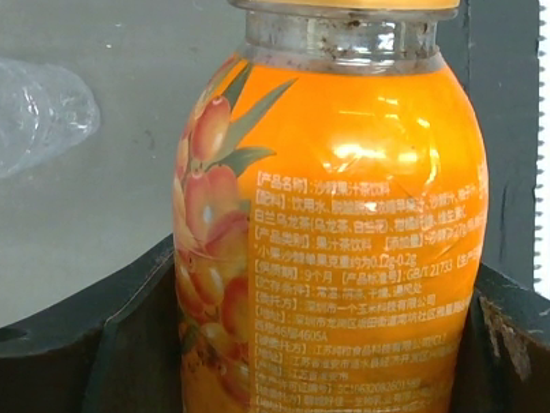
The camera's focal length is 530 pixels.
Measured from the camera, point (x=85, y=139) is 37.1 cm away.
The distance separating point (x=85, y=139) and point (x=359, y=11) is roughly 32.9 cm.
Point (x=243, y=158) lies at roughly 8.2 cm from the camera.
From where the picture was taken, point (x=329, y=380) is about 8.8 cm away.
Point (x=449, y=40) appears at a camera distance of 36.8 cm.
